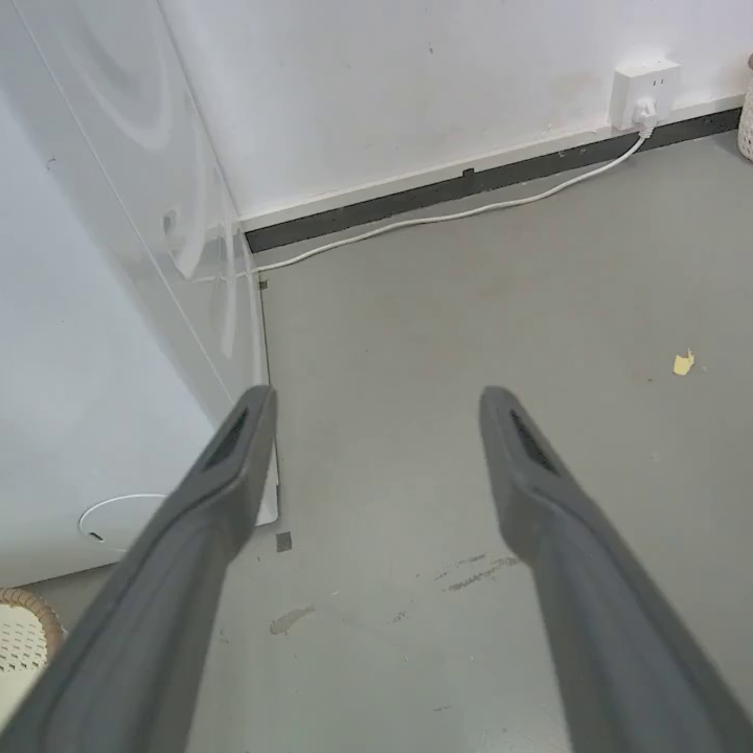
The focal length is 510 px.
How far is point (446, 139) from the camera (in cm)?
82.2
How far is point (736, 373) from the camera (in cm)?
58.6
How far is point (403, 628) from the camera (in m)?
0.471
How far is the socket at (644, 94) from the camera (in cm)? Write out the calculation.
Physical size ≈ 10.5 cm
Endpoints: (612, 94), (676, 94)
Size in the image = 676 - 612 = 64 px
Depth = focal length * physical size / size in the image = 510 * 10.5 / 64 = 83.7 cm
